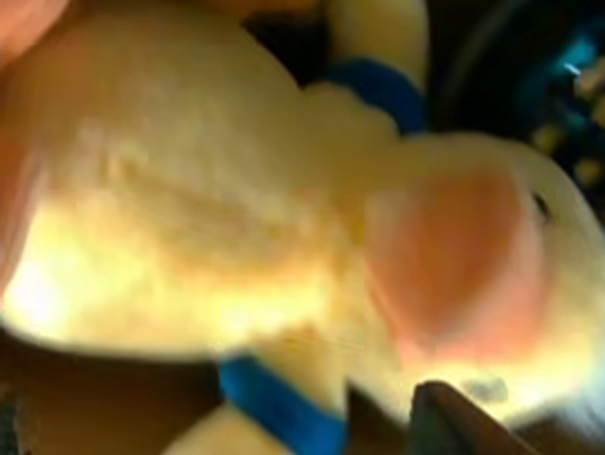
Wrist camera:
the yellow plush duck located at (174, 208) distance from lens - 10 cm
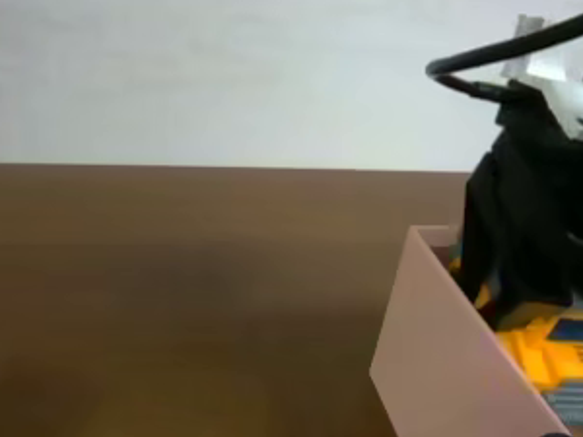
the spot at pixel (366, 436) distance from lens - 34 cm
